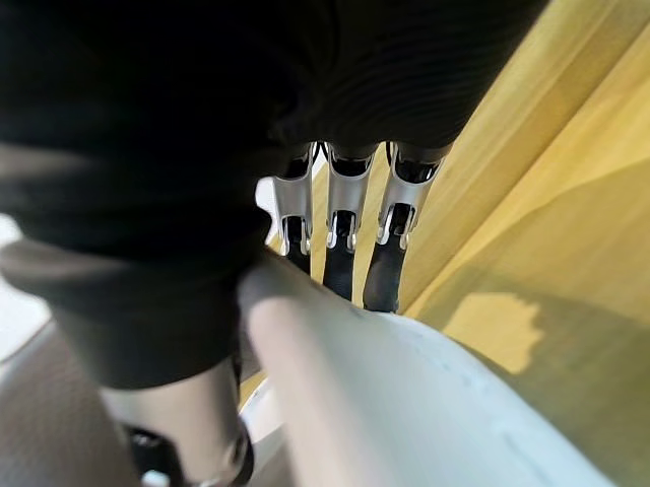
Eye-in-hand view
Q1. depth from camera for point [444, 462]
A rough figure will do.
A1. 5 cm

Q2. How long would a straight line from point [340, 27] to point [603, 362] be? A rough figure will do.
A2. 11 cm

Q3. Now find how far point [444, 462] is from point [504, 365]. A rough figure will do.
A3. 7 cm

Q4. Of the two, point [34, 345] and point [340, 27], which is closest to the camera?
A4. point [340, 27]

